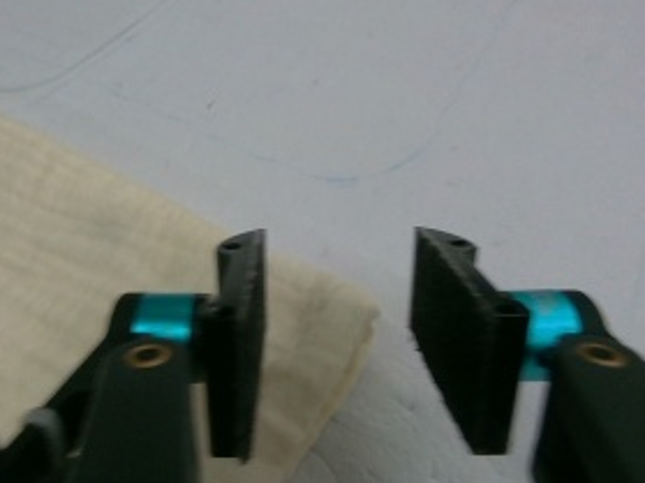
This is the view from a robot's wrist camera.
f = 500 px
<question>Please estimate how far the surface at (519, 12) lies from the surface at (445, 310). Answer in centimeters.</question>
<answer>18.8 cm</answer>
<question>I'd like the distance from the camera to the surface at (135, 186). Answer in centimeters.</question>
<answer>13.9 cm</answer>
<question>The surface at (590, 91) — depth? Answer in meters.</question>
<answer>0.194 m</answer>
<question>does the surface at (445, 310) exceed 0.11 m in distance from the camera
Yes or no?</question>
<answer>No</answer>
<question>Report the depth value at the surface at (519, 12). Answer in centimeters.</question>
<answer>22.3 cm</answer>
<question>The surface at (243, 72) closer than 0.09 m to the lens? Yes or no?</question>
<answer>No</answer>
